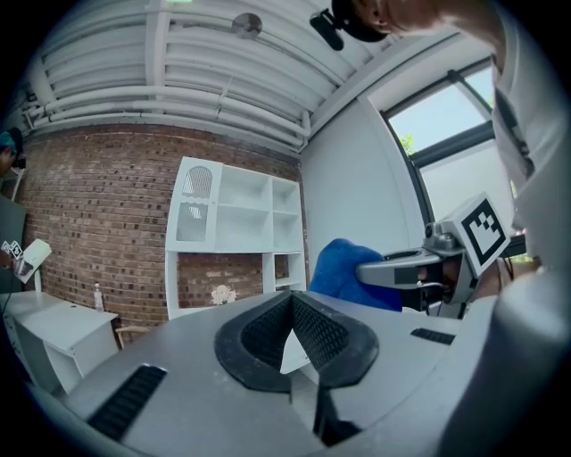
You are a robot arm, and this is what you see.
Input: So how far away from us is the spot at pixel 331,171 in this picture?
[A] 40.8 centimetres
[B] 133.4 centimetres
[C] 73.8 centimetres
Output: [B] 133.4 centimetres
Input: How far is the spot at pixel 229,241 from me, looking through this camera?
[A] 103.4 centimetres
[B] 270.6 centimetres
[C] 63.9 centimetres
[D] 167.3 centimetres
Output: [A] 103.4 centimetres
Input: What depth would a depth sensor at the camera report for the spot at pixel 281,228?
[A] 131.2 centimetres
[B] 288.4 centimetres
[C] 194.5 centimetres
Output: [A] 131.2 centimetres
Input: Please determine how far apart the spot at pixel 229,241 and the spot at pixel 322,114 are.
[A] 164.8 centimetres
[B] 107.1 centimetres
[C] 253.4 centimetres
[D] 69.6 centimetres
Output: [A] 164.8 centimetres
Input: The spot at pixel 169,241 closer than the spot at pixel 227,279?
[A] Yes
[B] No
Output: [A] Yes
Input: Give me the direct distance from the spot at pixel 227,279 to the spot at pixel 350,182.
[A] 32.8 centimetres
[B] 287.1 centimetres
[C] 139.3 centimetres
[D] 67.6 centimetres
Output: [C] 139.3 centimetres
